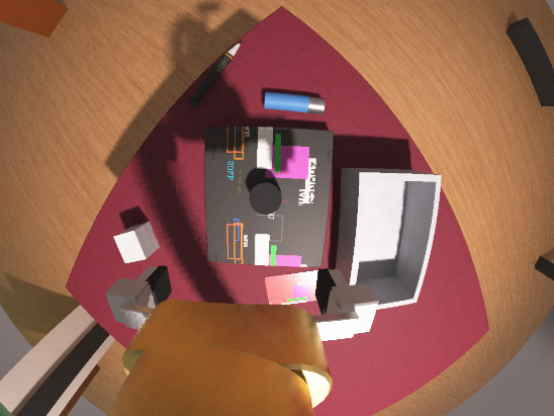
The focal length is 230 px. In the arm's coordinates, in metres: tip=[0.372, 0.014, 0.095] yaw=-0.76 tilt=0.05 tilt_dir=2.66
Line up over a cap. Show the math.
Cap: pixel (266, 197)
Going straight down, the gripper lands at: (256, 226)
Offset right in the image ≈ 0.014 m
Offset up in the image ≈ 0.041 m
Image right, in the arm's axes = (cos(yaw), sin(yaw)) = (cos(-0.76), sin(-0.76)) = (0.725, -0.689)
Image up, in the arm's axes = (-sin(yaw), cos(yaw)) = (0.689, 0.725)
Move = offset right * image right + offset up * image up = 0.014 * (0.725, -0.689) + 0.041 * (0.689, 0.725) = (0.038, 0.020) m
Goal = tip + move = (0.372, 0.014) + (0.038, 0.020) = (0.410, 0.034) m
Length of the move = sqrt(0.038^2 + 0.020^2) = 0.043 m
Lined up before moving (within 0.02 m)? 0.043 >= 0.02, so no
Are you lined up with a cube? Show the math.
Cube: pixel (136, 242)
Going straight down, the gripper lands at: (256, 226)
Offset right in the image ≈ -0.159 m
Offset up in the image ≈ -0.021 m
Image right, in the arm's axes = (cos(yaw), sin(yaw)) = (cos(-0.76), sin(-0.76)) = (0.725, -0.689)
Image up, in the arm's axes = (-sin(yaw), cos(yaw)) = (0.689, 0.725)
Move = offset right * image right + offset up * image up = -0.159 * (0.725, -0.689) + (-0.021) * (0.689, 0.725) = (-0.130, 0.094) m
Goal = tip + move = (0.372, 0.014) + (-0.130, 0.094) = (0.242, 0.108) m
Length of the move = sqrt((-0.130)^2 + 0.094^2) = 0.160 m
Lined up (within 0.02 m)? 0.160 >= 0.02, so no
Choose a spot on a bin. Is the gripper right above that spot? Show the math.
Bin: pixel (387, 231)
Going straight down, the gripper lands at: (256, 226)
Offset right in the image ≈ 0.184 m
Offset up in the image ≈ -0.012 m
Image right, in the arm's axes = (cos(yaw), sin(yaw)) = (cos(-0.76), sin(-0.76)) = (0.725, -0.689)
Image up, in the arm's axes = (-sin(yaw), cos(yaw)) = (0.689, 0.725)
Move = offset right * image right + offset up * image up = 0.184 * (0.725, -0.689) + (-0.012) * (0.689, 0.725) = (0.125, -0.135) m
Goal = tip + move = (0.372, 0.014) + (0.125, -0.135) = (0.497, -0.121) m
Length of the move = sqrt(0.125^2 + (-0.135)^2) = 0.184 m
Lined up (within 0.02 m)? 0.184 >= 0.02, so no
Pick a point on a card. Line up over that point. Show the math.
Card: pixel (291, 287)
Going straight down, the gripper lands at: (256, 226)
Offset right in the image ≈ 0.050 m
Offset up in the image ≈ -0.102 m
Image right, in the arm's axes = (cos(yaw), sin(yaw)) = (cos(-0.76), sin(-0.76)) = (0.725, -0.689)
Image up, in the arm's axes = (-sin(yaw), cos(yaw)) = (0.689, 0.725)
Move = offset right * image right + offset up * image up = 0.050 * (0.725, -0.689) + (-0.102) * (0.689, 0.725) = (-0.034, -0.108) m
Goal = tip + move = (0.372, 0.014) + (-0.034, -0.108) = (0.338, -0.094) m
Length of the move = sqrt((-0.034)^2 + (-0.108)^2) = 0.113 m
Lined up before moving (within 0.02 m)? 0.113 >= 0.02, so no
